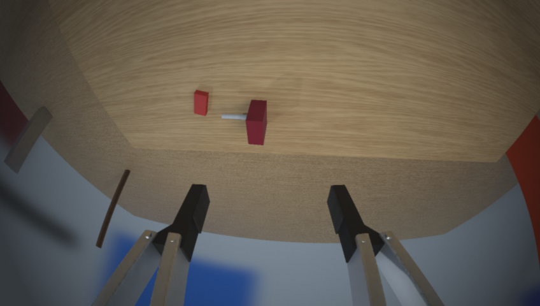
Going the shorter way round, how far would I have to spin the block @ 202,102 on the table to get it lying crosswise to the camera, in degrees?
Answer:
74
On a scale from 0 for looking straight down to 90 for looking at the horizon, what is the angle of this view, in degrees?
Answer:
53
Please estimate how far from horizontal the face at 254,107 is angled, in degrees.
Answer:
90
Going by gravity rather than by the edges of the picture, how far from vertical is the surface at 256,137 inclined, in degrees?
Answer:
90
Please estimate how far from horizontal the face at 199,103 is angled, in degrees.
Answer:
0
